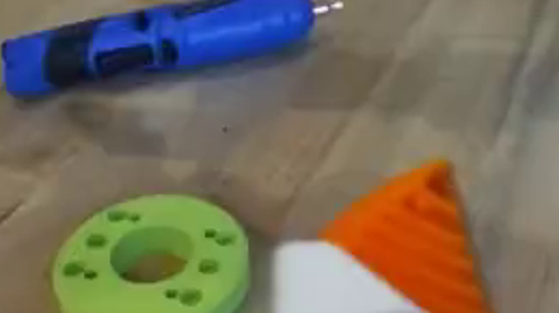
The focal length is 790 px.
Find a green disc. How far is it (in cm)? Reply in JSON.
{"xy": [150, 266], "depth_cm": 37.8}
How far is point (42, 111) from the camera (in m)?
0.490
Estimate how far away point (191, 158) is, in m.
0.456
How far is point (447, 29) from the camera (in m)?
0.592
